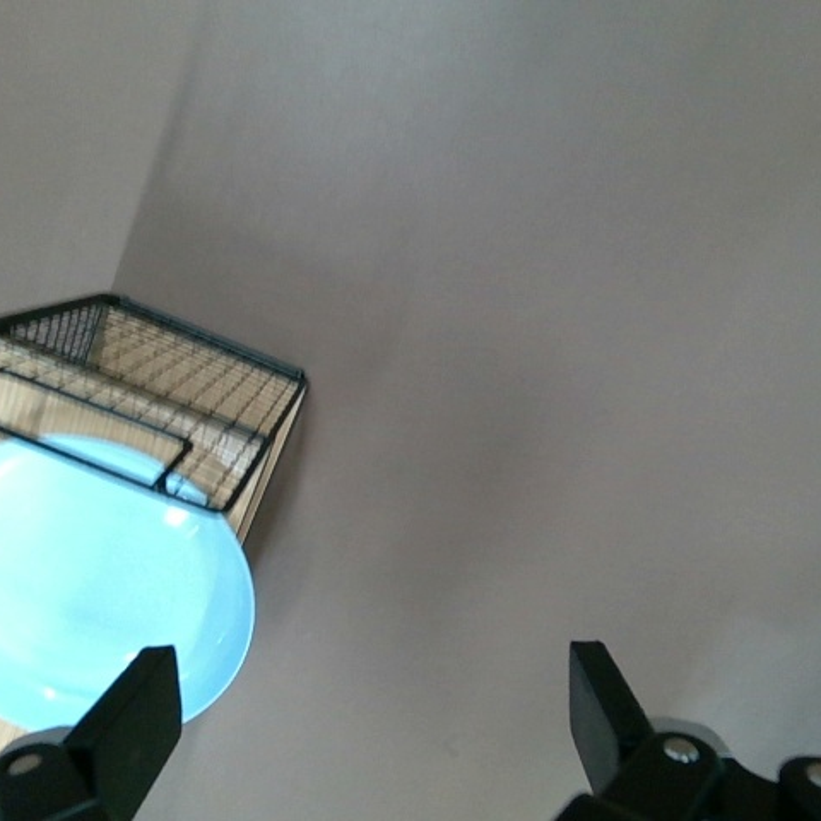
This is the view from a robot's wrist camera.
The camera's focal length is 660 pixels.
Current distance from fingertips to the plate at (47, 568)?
From the fingertips, the distance to the plate at (47, 568) comes to 27.2 cm.
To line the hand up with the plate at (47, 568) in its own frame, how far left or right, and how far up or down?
Aligning the claw with the plate at (47, 568) in the gripper's frame takes 18.9 cm left and 4.7 cm down.
